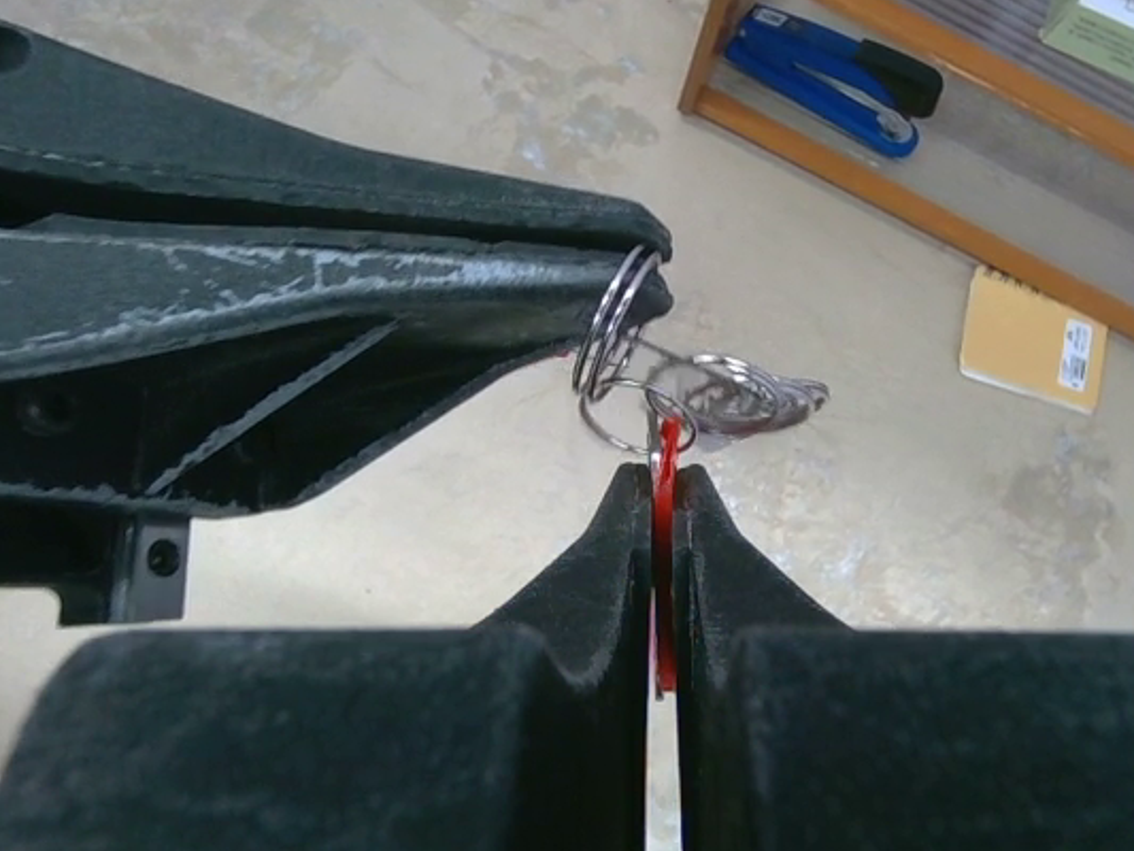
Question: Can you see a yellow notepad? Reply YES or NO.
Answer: YES.

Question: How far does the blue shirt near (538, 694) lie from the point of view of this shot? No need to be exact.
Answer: The camera can't see the blue shirt from here.

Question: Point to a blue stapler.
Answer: (826, 75)

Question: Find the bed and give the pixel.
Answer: The camera can't see the bed from here.

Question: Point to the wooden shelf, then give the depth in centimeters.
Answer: (932, 192), 61 centimetres

